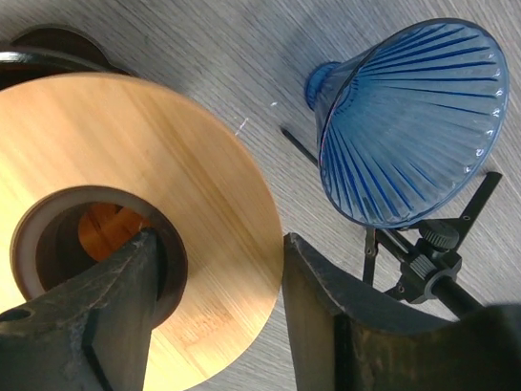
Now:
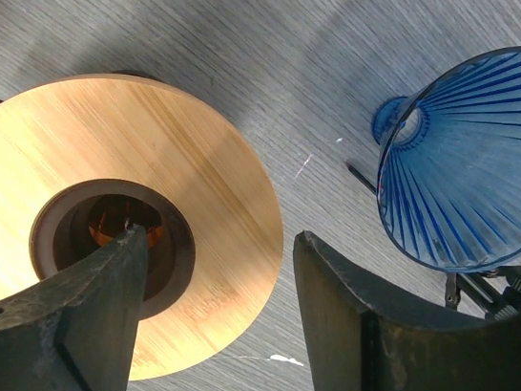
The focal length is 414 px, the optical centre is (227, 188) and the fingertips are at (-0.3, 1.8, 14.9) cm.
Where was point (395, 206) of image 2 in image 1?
[331, 168]
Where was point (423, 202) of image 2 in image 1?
[352, 162]
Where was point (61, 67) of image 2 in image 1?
out of view
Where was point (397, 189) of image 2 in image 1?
[331, 152]
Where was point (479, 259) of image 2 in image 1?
[402, 215]
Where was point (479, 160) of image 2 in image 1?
[399, 122]
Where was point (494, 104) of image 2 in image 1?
[416, 72]
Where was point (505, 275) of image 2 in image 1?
[418, 228]
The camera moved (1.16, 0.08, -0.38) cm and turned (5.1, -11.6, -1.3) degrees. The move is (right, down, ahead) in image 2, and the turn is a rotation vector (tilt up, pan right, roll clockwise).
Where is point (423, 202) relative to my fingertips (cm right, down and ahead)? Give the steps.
Same point in image 1: (352, 162)
Lens distortion: small
Corrected for the turn = (352, 162) rotated by (-5.1, 11.6, 1.3) degrees = (451, 202)
Disparity in x = 451 - 423 = 28 px
Pixels from centre = 451 - 227 = 224 px
Depth = (focal length · move right - pixels from centre · move ahead) / disparity = (414 · 1.16 - 224 · (-0.38)) / 28 = (480.24 - (-85.12)) / 28 = 565.36 / 28 = 20.2 cm
Right of the camera = (x - centre x) · depth / focal length = (423 - 227) · 20.2 / 414 = 9.6 cm
Down from the camera = (y - centre y) · depth / focal length = (202 - 188) · 20.2 / 414 = 0.7 cm
Offset = (right, down, depth) - fingertips = (9.6, 0.7, 20.2) - (-0.3, 1.8, 14.9) = (9.9, -1.1, 5.3) cm
Between the fingers? no
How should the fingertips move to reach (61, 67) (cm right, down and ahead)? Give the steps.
Same point in image 1: out of view, so can't triangulate
Depth ≈ 20.7 cm
Right of the camera = (x - centre x) · depth / focal length = (61 - 227) · 20.7 / 414 = -8.3 cm
Down from the camera = (y - centre y) · depth / focal length = (67 - 188) · 20.7 / 414 = -6.0 cm
Offset = (right, down, depth) - fingertips = (-8.3, -6.0, 20.7) - (-0.3, 1.8, 14.9) = (-8.0, -7.8, 5.8) cm
Between the fingers? no
